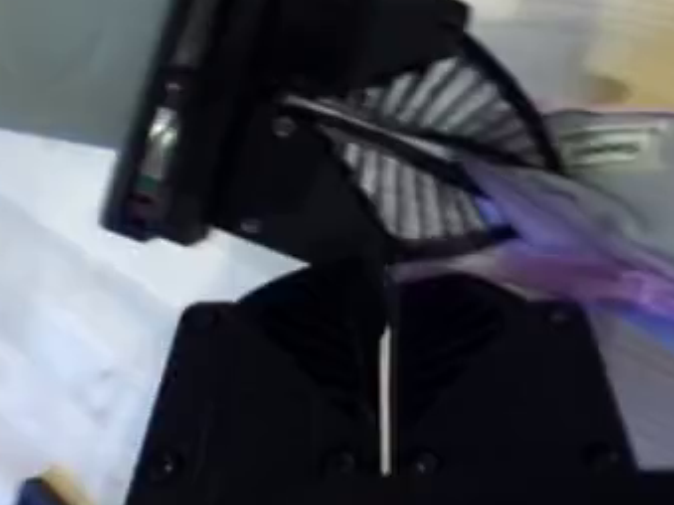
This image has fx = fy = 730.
pixel 205,470 distance from lens ... 114 mm
pixel 58,404 distance from lens ... 492 mm
pixel 366,42 distance from lens ... 201 mm
pixel 340,219 distance from lens ... 208 mm
pixel 651,420 distance from lens ... 280 mm
pixel 78,241 distance from lens ... 489 mm
